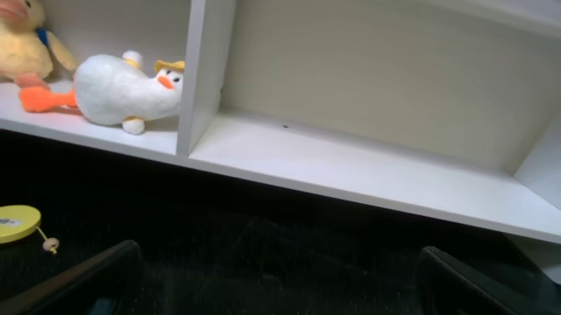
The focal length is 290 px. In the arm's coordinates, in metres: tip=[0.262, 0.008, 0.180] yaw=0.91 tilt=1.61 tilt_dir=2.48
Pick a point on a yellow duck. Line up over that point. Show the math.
Yellow duck: at (26, 40)
Going straight down, the gripper lands: below the image
Error right in the image: about -0.321 m
Error up in the image: about 0.304 m
Image right, in the arm's axes = (cos(yaw), sin(yaw)) = (cos(0.91), sin(0.91)) = (0.614, 0.790)
Image up, in the arm's axes = (-sin(yaw), cos(yaw)) = (-0.790, 0.614)
Move = error right * image right + error up * image up = -0.321 * (0.614, 0.790) + 0.304 * (-0.790, 0.614) = (-0.437, -0.067) m
New position = tip + move = (0.262, 0.008) + (-0.437, -0.067) = (-0.175, -0.059) m
Distance to move = sqrt((-0.437)^2 + (-0.067)^2) = 0.442 m
Lined up already (within 0.02 m)? 0.442 >= 0.02, so no
